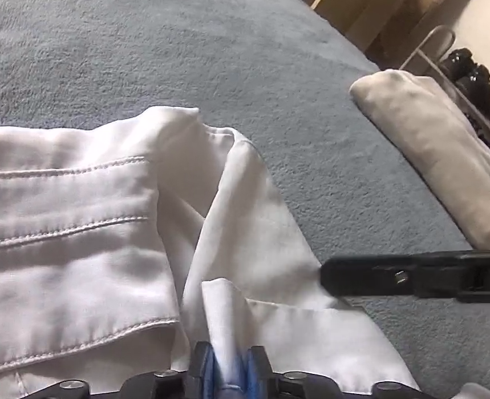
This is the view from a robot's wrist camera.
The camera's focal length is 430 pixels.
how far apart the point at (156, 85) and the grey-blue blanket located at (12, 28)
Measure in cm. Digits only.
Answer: 10.6
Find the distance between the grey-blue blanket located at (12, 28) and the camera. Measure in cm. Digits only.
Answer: 23.6
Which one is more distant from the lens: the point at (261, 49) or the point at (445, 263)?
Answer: point at (261, 49)
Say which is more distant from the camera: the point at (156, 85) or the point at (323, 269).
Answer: point at (156, 85)
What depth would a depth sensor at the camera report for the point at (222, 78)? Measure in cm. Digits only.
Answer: 32.3
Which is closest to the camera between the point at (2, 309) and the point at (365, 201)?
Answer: point at (2, 309)
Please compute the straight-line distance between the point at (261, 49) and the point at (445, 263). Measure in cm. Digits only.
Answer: 30.7
